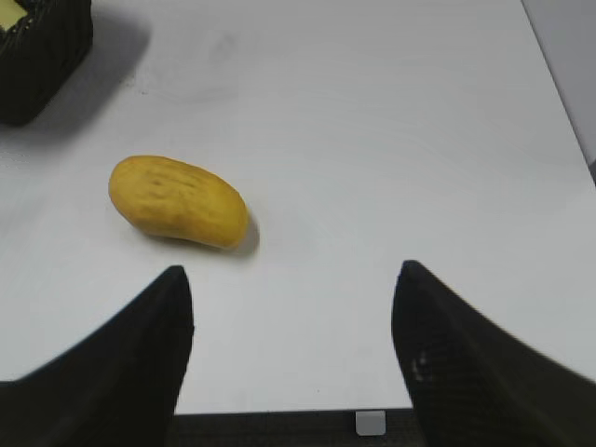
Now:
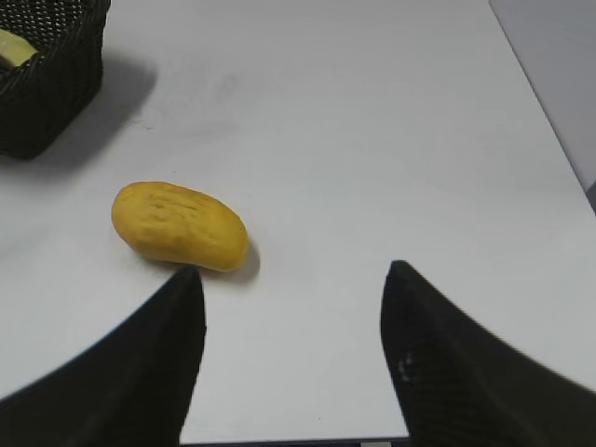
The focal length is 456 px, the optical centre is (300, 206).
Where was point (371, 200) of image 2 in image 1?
[371, 174]
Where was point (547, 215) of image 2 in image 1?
[548, 192]
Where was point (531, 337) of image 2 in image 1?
[524, 316]
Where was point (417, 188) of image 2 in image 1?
[419, 162]
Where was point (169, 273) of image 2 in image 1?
[168, 249]
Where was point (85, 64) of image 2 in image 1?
[74, 25]
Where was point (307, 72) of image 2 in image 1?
[309, 31]
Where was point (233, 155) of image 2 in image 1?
[231, 124]
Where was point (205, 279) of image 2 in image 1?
[205, 255]
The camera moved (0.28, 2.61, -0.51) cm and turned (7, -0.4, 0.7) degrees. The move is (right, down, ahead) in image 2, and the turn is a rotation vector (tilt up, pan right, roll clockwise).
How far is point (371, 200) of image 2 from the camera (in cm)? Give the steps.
Match in image 1: (371, 174)
Lens distortion: small
Corrected for the turn = (371, 174) rotated by (-7, 0.4, -0.7) degrees = (374, 229)
Shift in y = 229 − 200 = 29 px
Pixels from centre = 229 − 206 = 23 px
Depth = (focal length × move down − pixels from centre × move ahead) ÷ shift = (456 × 2.61 − 23 × (-0.51)) ÷ 29 = (1190.16 − (-11.73)) ÷ 29 = 1201.89 ÷ 29 = 41.4 cm
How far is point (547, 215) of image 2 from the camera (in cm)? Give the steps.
Match in image 1: (548, 192)
Lens distortion: small
Corrected for the turn = (548, 192) rotated by (-7, 0.4, -0.7) degrees = (553, 245)
Shift in y = 245 − 215 = 30 px
Pixels from centre = 245 − 206 = 39 px
Depth = (focal length × move down − pixels from centre × move ahead) ÷ shift = (456 × 2.61 − 39 × (-0.51)) ÷ 30 = (1190.16 − (-19.89)) ÷ 30 = 1210.05 ÷ 30 = 40.3 cm
